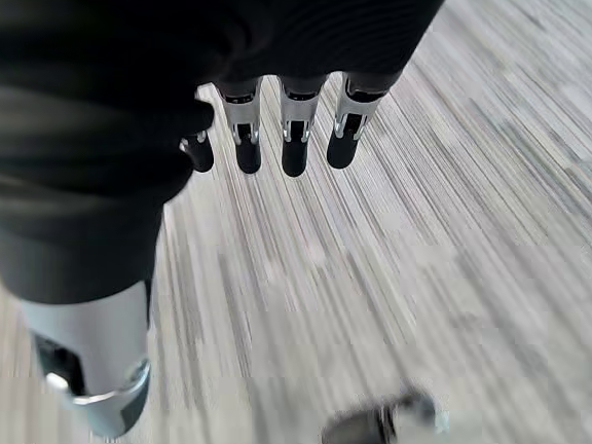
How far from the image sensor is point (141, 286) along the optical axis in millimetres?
81

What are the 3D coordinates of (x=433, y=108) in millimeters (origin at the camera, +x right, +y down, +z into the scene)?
(312, -259, 798)

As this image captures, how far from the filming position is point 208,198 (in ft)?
2.776

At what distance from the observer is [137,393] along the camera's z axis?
94 mm

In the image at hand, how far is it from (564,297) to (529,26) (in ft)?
2.048

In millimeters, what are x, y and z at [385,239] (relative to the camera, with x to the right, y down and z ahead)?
(186, 39, 694)

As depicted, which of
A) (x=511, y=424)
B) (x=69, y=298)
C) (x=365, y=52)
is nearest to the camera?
(x=69, y=298)

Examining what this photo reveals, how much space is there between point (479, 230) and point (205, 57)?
70.9cm

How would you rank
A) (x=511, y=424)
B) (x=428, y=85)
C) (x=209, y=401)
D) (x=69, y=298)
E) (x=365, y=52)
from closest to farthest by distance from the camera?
1. (x=69, y=298)
2. (x=365, y=52)
3. (x=511, y=424)
4. (x=209, y=401)
5. (x=428, y=85)

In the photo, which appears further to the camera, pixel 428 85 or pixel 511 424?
pixel 428 85

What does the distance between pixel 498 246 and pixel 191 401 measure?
2.247 ft

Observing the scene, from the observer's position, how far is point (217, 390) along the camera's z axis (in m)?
0.641

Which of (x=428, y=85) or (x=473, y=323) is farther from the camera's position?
(x=428, y=85)

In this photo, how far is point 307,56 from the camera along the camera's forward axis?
0.086 m

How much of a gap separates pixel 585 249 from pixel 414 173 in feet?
1.060

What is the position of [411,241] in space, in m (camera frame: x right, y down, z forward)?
(0.234, 0.040, 0.683)

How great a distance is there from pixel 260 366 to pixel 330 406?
0.153m

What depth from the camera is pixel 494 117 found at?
75.3 cm

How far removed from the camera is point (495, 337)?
58.3cm

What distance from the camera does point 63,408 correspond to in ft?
2.348

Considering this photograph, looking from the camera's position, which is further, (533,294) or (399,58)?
(533,294)

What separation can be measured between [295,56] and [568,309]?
699 mm

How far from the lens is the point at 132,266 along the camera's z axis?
0.071 meters
